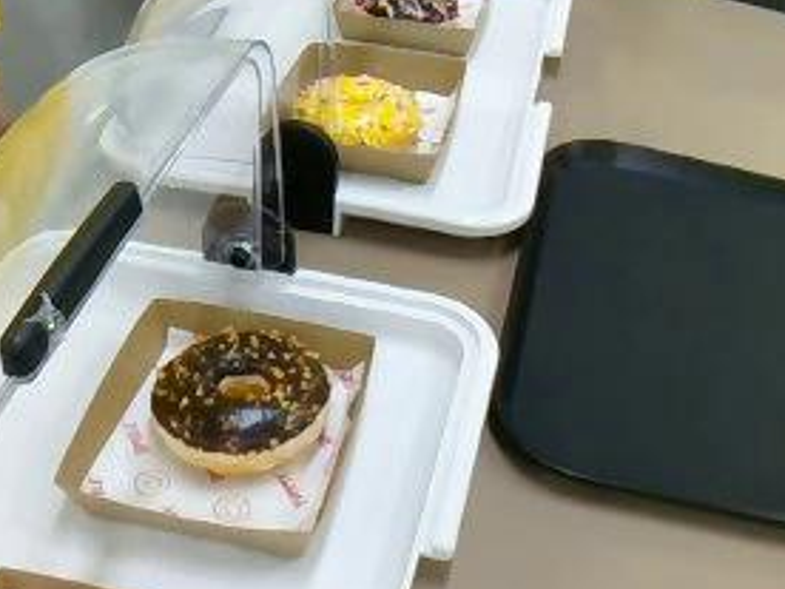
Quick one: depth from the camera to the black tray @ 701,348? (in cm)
60.8cm
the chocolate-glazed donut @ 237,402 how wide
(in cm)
9.0cm
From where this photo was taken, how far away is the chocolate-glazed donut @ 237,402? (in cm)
52.7cm
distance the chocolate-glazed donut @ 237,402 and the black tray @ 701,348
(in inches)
11.5in
